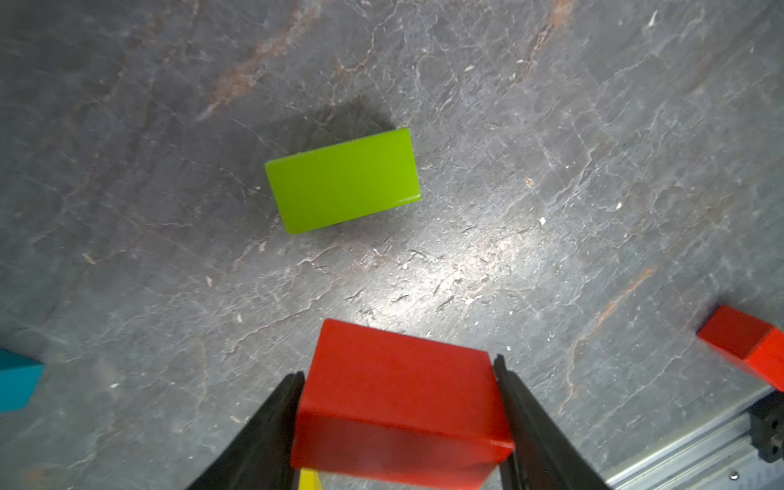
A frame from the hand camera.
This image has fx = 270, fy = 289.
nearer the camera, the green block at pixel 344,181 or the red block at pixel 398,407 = The red block.
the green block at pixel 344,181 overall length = 6.0 centimetres.
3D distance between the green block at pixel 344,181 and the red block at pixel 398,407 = 8.0 centimetres.
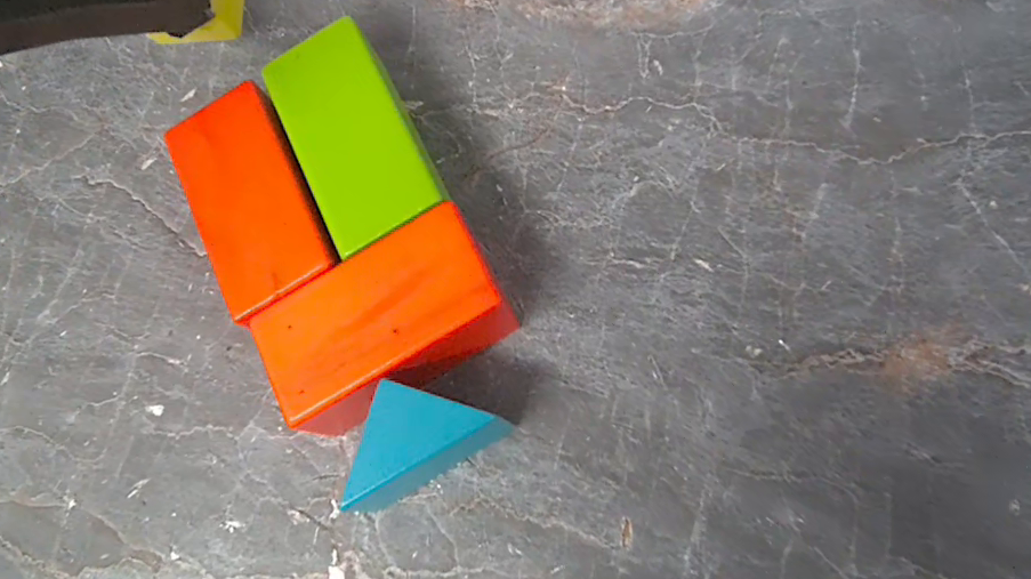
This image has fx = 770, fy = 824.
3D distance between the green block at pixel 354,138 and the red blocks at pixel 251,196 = 3.1 centimetres.
